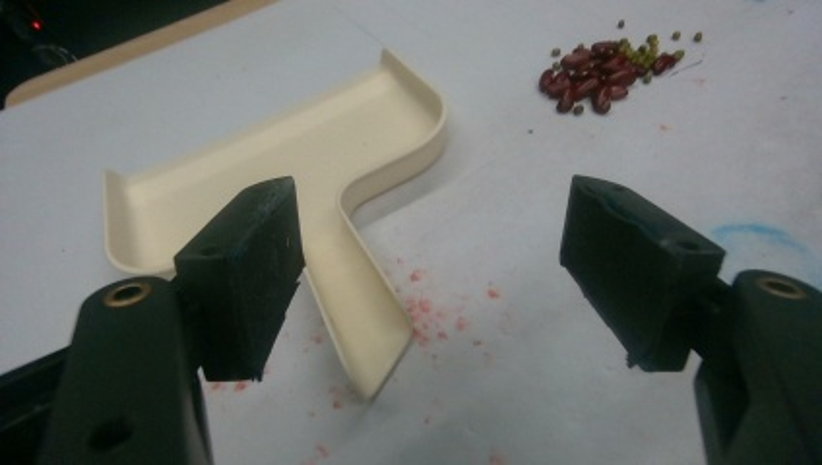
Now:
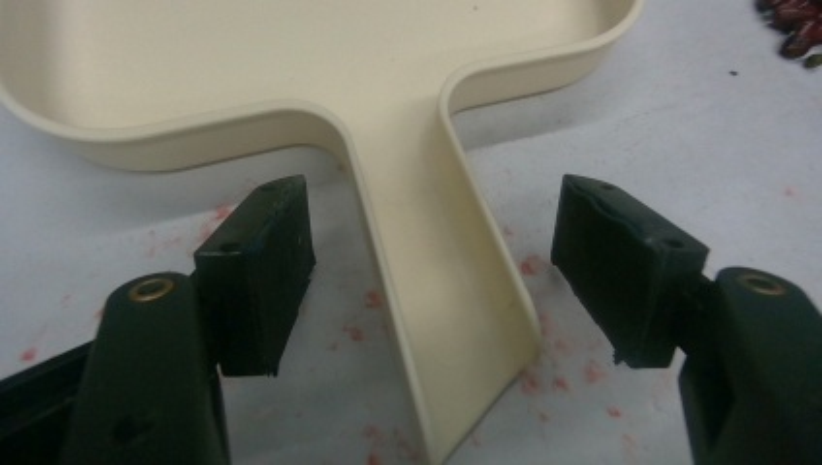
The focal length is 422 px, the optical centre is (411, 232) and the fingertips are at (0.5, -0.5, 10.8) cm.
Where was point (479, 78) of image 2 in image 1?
[362, 181]
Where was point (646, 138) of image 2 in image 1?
[480, 184]
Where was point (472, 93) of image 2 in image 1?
[361, 192]
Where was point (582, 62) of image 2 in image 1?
[428, 152]
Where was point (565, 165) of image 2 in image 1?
[431, 215]
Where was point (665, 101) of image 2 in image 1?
[489, 160]
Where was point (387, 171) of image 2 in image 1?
[323, 249]
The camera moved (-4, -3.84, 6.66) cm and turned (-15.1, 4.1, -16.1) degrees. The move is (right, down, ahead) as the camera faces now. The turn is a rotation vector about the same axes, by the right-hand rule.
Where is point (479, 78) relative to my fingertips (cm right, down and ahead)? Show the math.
In image 1: (362, 181)
Lens distortion: small
Corrected for the turn = (362, 181) rotated by (15.1, -4.1, 16.1) degrees = (360, 44)
Parallax in x = 360 - 479 = -119 px
Pixels from centre = 360 - 411 = -51 px
Depth = (focal length * move right - pixels from centre * move ahead) / parallax = (422 * (-4) - (-51) * 6.66) / (-119) = (-1688 - (-339.66)) / (-119) = -1348.34 / (-119) = 11.3 cm
Right of the camera = (x - centre x) * depth / focal length = (479 - 411) * 11.3 / 422 = 1.8 cm
Down from the camera = (y - centre y) * depth / focal length = (78 - 232) * 11.3 / 422 = -4.1 cm
Offset = (right, down, depth) - fingertips = (1.8, -4.1, 11.3) - (0.5, -0.5, 10.8) = (1.3, -3.6, 0.5) cm
Between the fingers? no
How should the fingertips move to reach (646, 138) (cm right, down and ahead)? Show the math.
In image 1: (480, 184)
Lens distortion: small
Corrected for the turn = (480, 184) rotated by (15.1, -4.1, 16.1) degrees = (480, 86)
Parallax in x = 480 - 646 = -166 px
Pixels from centre = 480 - 411 = 69 px
Depth = (focal length * move right - pixels from centre * move ahead) / parallax = (422 * (-4) - 69 * 6.66) / (-166) = (-1688 - 459.54) / (-166) = -2147.54 / (-166) = 12.9 cm
Right of the camera = (x - centre x) * depth / focal length = (646 - 411) * 12.9 / 422 = 7.2 cm
Down from the camera = (y - centre y) * depth / focal length = (138 - 232) * 12.9 / 422 = -2.9 cm
Offset = (right, down, depth) - fingertips = (7.2, -2.9, 12.9) - (0.5, -0.5, 10.8) = (6.7, -2.4, 2.1) cm
Between the fingers? no
